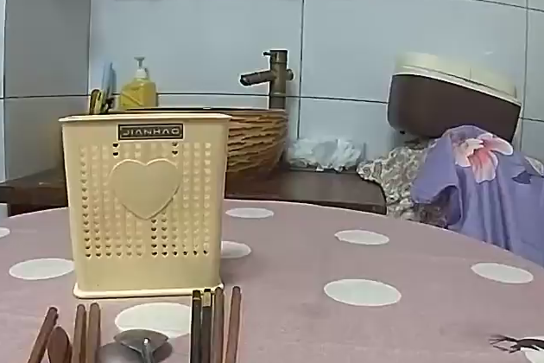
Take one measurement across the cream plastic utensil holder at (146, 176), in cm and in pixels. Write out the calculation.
Actual size ≈ 12.9 cm
Edges: (69, 208), (222, 198)
Apparent size = sqrt((222 - 69)^2 + (208 - 198)^2) = 153 px
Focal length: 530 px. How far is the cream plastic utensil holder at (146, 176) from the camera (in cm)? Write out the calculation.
Distance from the camera = focal length * actual size / apparent size = 530 * 12.9 / 153 = 44.7 cm
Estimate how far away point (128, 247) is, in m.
0.446
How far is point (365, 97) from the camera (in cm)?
128.2
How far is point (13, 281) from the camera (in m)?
0.483
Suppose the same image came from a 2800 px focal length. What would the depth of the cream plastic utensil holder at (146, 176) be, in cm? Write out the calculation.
Distance from the camera = focal length * actual size / apparent size = 2800 * 12.9 / 153 = 236.1 cm
